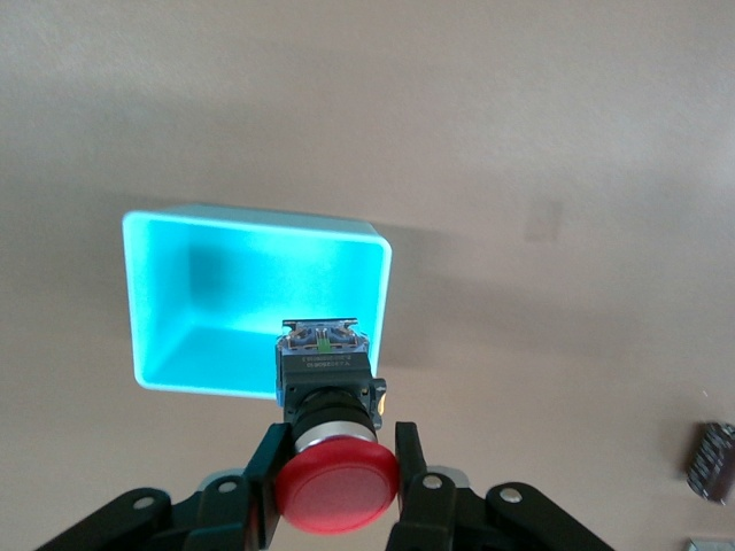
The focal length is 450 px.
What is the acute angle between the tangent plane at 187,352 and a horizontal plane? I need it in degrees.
86 deg
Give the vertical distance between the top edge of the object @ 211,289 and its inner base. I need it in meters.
0.07 m
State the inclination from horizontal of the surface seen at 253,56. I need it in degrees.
0 deg
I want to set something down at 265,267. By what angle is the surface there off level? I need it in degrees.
1 deg
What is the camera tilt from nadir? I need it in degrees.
19 deg
